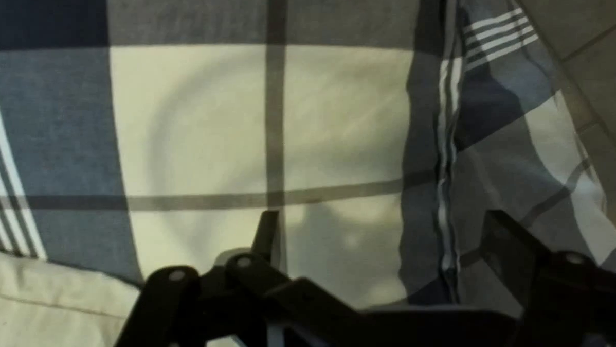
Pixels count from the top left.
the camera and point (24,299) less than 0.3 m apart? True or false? true
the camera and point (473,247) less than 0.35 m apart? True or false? true
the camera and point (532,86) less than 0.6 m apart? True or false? true
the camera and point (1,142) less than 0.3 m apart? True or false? true
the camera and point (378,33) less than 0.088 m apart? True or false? false
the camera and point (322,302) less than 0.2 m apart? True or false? true
